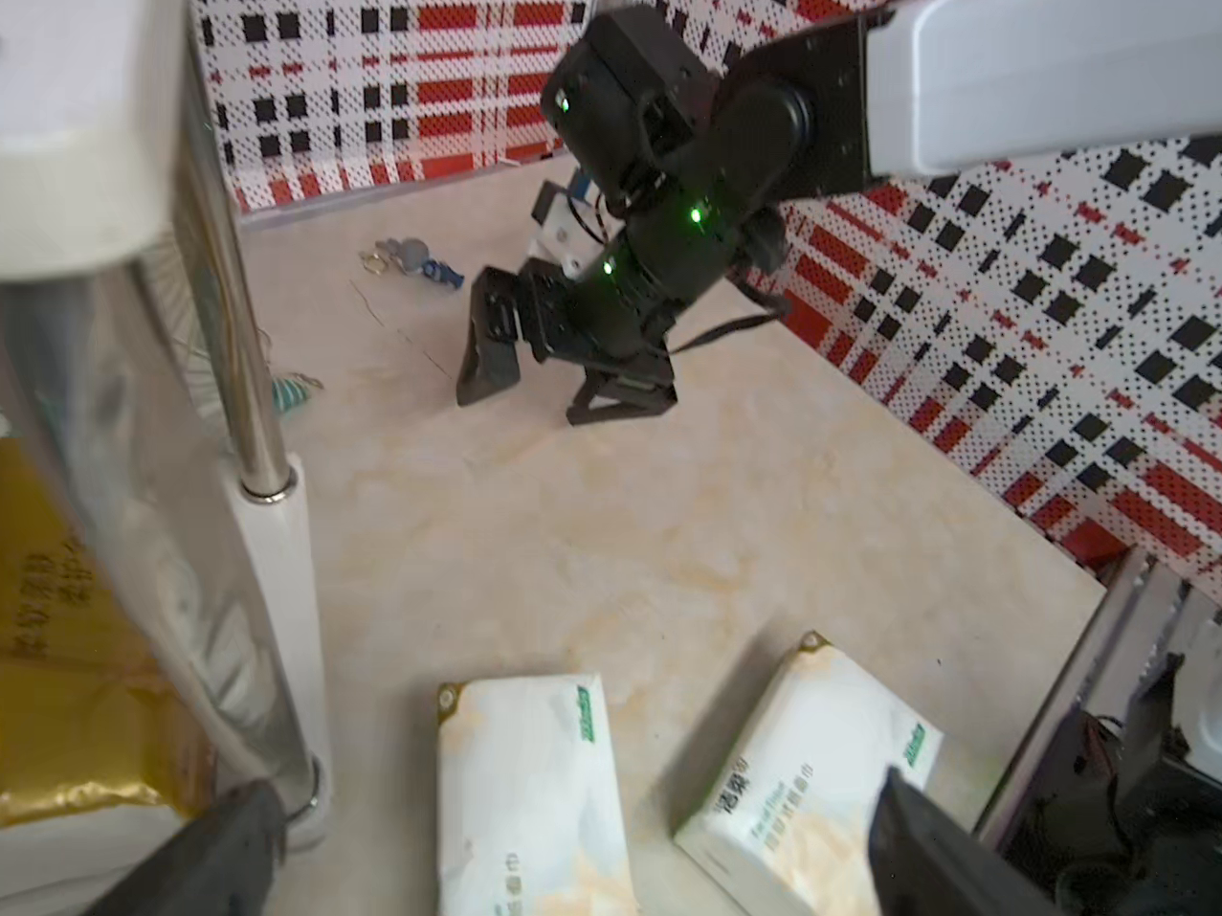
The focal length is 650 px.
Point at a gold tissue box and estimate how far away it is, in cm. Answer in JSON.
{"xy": [54, 756], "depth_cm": 20.5}
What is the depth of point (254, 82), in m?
0.592
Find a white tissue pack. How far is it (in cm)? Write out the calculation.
Pixel: (539, 907)
Endpoints: (438, 860), (625, 843)
Apparent size = √((625 - 438)² + (860 - 843)²) = 188 px
Actual size ≈ 8.5 cm
Depth = focal length · actual size / apparent size = 650 · 8.5 / 188 = 29.4 cm
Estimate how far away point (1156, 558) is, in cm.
57.1
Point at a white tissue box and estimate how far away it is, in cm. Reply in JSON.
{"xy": [775, 836], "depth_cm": 31.3}
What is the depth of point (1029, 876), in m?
0.379
